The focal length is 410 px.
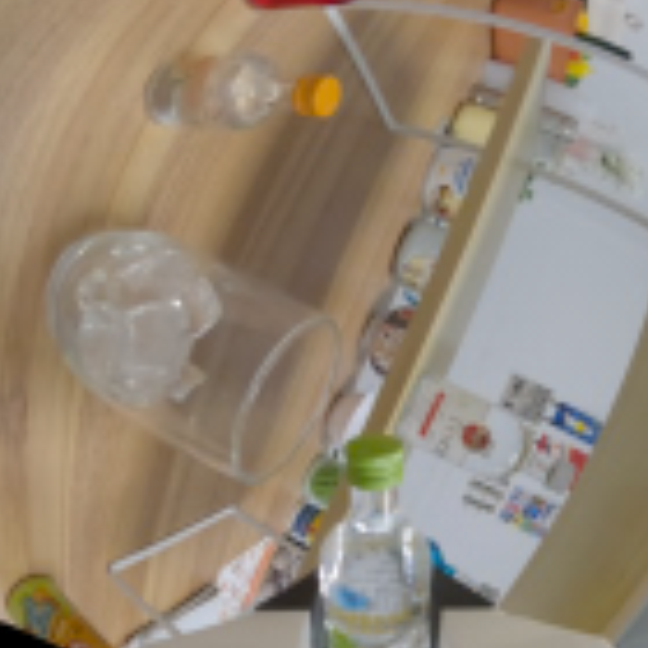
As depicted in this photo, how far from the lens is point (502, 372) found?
1809mm

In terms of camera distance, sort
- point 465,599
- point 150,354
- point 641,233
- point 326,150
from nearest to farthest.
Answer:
point 465,599
point 150,354
point 326,150
point 641,233

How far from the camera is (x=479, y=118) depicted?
55.5 centimetres

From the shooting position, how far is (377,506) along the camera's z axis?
10.1cm

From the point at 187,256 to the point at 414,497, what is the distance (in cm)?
205.5

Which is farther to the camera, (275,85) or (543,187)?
(543,187)

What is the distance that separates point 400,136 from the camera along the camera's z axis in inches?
17.34

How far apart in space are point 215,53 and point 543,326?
1.931 metres

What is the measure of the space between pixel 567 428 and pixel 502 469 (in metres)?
1.887

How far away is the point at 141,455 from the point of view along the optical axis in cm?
26.7

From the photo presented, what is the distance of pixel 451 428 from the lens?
18.3 centimetres

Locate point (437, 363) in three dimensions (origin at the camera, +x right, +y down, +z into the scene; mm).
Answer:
(70, 24, 244)

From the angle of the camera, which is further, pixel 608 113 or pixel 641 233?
pixel 641 233

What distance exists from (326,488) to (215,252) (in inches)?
19.48

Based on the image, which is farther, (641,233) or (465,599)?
(641,233)

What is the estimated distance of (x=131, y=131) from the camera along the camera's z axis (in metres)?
0.168

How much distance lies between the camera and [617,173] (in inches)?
41.41

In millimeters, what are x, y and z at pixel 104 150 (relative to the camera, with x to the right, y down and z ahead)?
(-107, -87, 160)

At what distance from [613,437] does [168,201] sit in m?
0.366

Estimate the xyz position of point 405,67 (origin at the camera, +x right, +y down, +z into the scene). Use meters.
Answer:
(0.078, -0.287, 0.371)

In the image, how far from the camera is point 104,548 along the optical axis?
9.72 inches

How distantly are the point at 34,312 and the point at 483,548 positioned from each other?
218.6 cm

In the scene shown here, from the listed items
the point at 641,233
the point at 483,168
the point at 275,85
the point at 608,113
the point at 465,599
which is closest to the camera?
the point at 465,599
